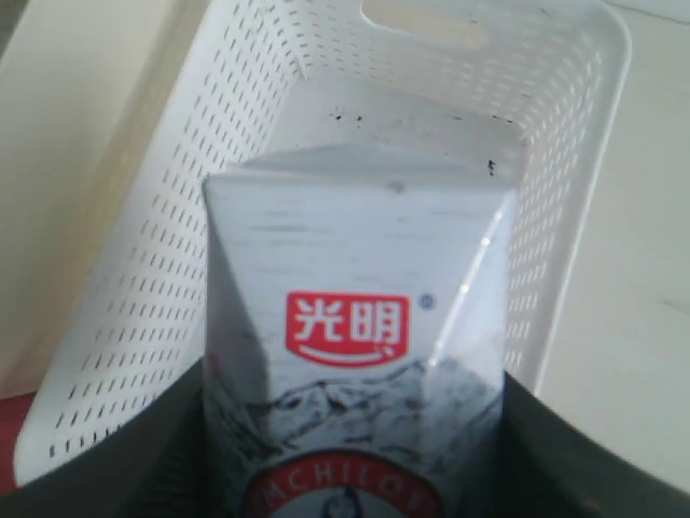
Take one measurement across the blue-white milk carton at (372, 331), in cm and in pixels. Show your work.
Real span ≈ 4.6 cm
Endpoints: (207, 331), (504, 331)
Span in pixels = 504 − 207 = 297 px
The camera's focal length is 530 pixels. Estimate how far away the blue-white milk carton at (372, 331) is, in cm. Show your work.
Depth = focal length × real span / span in pixels = 530 × 4.6 / 297 = 8.2 cm
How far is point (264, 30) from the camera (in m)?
0.235
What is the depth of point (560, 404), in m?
0.242
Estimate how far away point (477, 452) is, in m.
0.082
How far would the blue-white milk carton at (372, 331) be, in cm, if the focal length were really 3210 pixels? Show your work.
Depth = focal length × real span / span in pixels = 3210 × 4.6 / 297 = 49.7 cm
